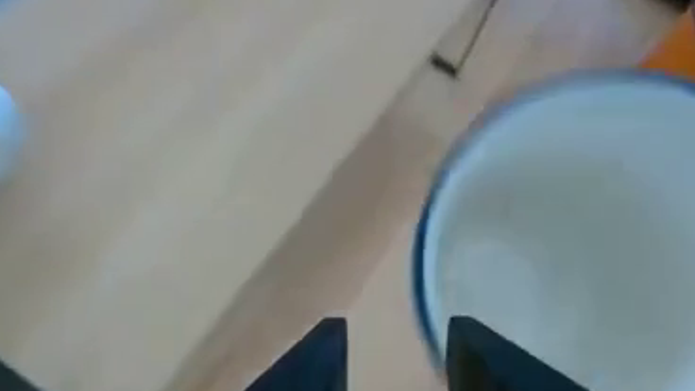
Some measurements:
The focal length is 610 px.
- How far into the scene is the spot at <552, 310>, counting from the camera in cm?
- 12.9 centimetres
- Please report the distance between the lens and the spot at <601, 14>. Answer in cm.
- 62.4 centimetres
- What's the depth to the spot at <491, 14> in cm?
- 59.5 centimetres
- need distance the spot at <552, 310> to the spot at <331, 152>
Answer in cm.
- 19.9 centimetres
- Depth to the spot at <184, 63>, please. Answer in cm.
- 32.2 centimetres
